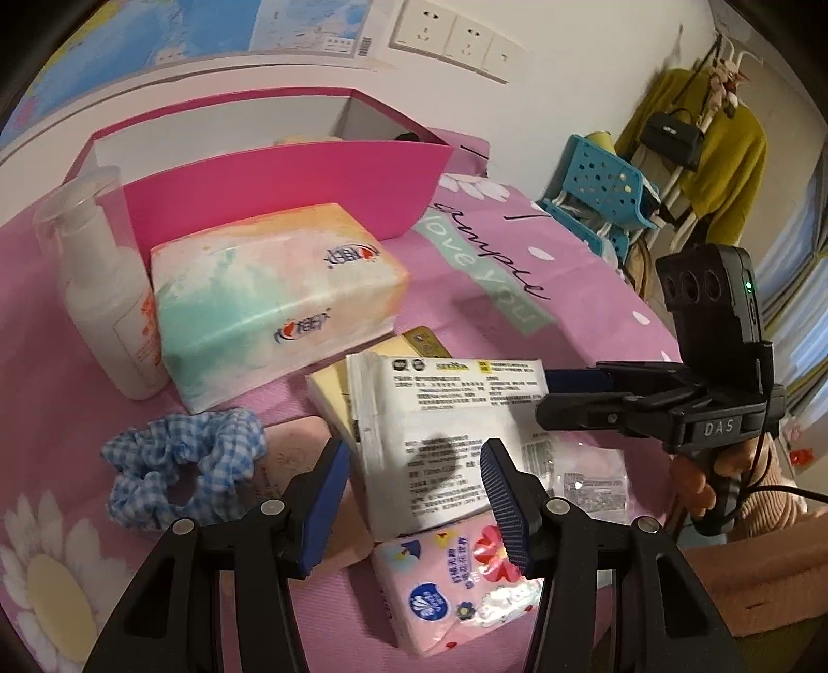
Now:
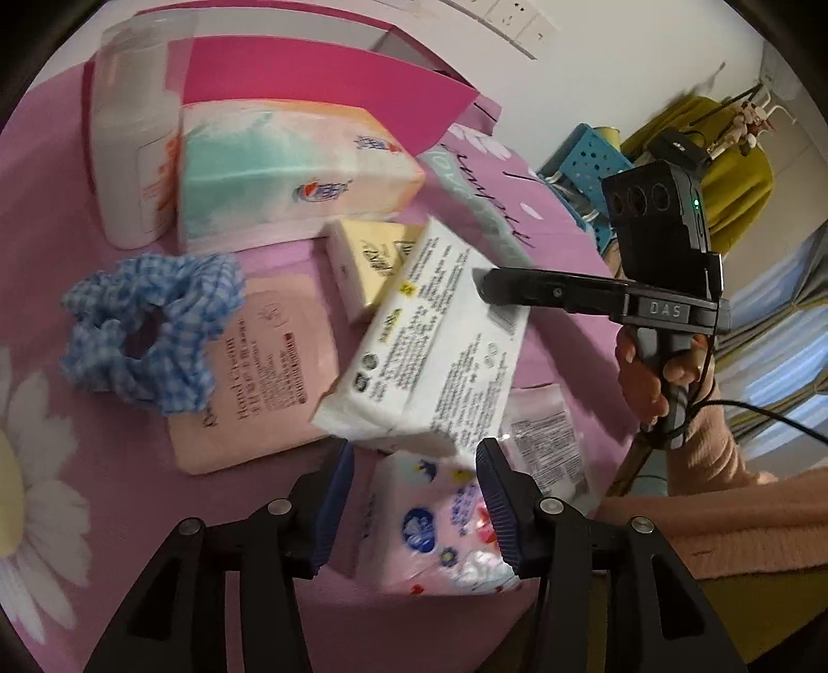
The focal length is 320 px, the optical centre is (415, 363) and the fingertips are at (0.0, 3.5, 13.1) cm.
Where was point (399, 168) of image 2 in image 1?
[378, 277]
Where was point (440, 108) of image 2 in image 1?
[416, 178]
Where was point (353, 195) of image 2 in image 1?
[337, 318]
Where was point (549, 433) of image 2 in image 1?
[599, 492]
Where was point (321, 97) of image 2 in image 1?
[286, 204]
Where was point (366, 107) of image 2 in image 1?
[337, 201]
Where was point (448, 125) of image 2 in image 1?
[431, 191]
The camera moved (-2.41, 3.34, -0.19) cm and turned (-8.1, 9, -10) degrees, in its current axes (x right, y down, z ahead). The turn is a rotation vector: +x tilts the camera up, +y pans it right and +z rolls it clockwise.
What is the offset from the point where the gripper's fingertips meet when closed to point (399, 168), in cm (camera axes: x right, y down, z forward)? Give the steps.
Match in image 1: (378, 277)
Lens distortion: significant, but it mostly cancels in the depth
Corrected for the turn = (378, 277) rotated by (8.1, -9, 10) degrees = (344, 213)
Parallax in x = 344 - 399 = -55 px
Pixels from centre = 344 - 415 = -71 px
Depth = (focal length * move right - pixels from centre * move ahead) / parallax = (320 * (-2.41) - (-71) * (-0.19)) / (-55) = (-771.2 - 13.49) / (-55) = -784.69 / (-55) = 14.3 cm
Right of the camera ~ -0.8 cm
Down from the camera ~ -10.1 cm
From the fingertips = (right, down, depth) - fingertips = (-0.8, -10.1, 14.3) - (0.0, 3.5, 13.1) = (-0.8, -13.6, 1.2) cm
Between the fingers? no
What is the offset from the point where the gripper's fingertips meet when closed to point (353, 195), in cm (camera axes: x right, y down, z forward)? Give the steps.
Match in image 1: (337, 318)
Lens distortion: too large to triangulate
Depth by eye ~ 14.2 cm
Right of the camera ~ -3.1 cm
Down from the camera ~ -8.4 cm
From the fingertips = (right, down, depth) - fingertips = (-3.1, -8.4, 14.2) - (0.0, 3.5, 13.1) = (-3.1, -11.9, 1.1) cm
Between the fingers? no
